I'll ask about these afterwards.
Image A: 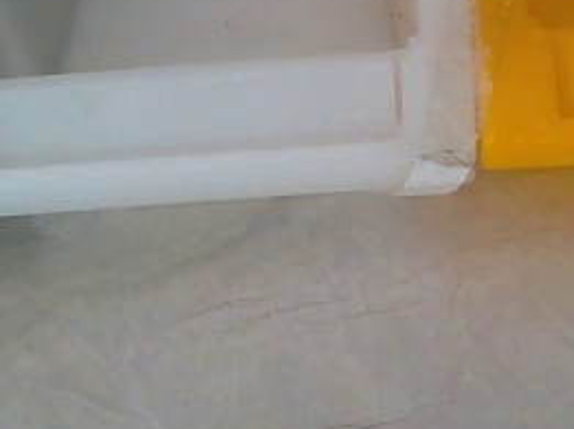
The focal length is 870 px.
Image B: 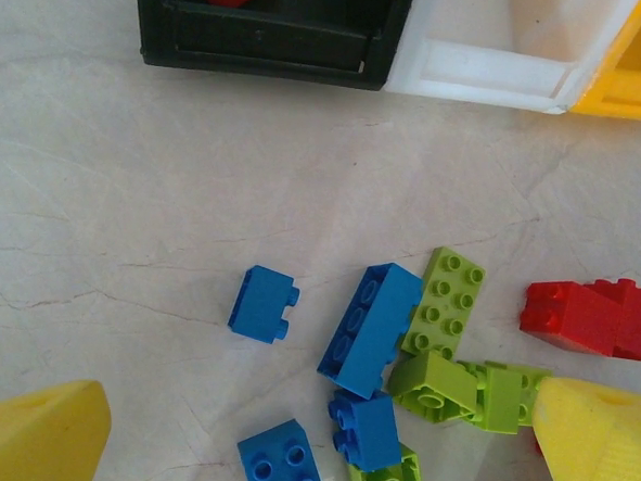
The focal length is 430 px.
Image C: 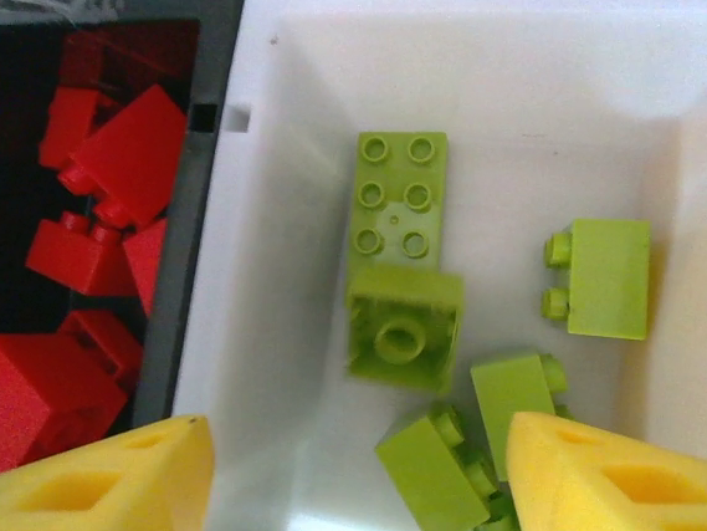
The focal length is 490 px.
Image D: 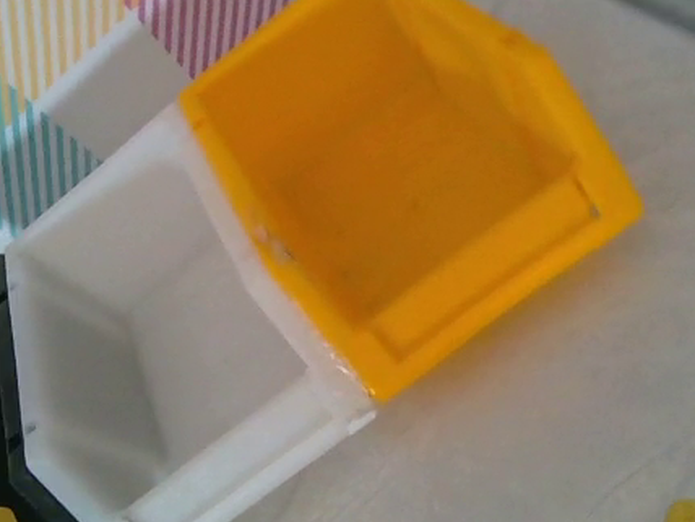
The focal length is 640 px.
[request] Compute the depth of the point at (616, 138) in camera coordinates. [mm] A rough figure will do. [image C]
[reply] Looks like 149 millimetres.
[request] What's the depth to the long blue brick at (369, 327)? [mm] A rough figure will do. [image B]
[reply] The long blue brick at (369, 327) sits about 203 millimetres away.
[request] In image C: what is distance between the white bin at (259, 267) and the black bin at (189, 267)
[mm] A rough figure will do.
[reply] ~16 millimetres
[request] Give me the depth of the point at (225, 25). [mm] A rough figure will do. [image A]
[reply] The point at (225, 25) sits about 267 millimetres away.
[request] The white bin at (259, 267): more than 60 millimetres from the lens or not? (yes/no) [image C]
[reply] yes
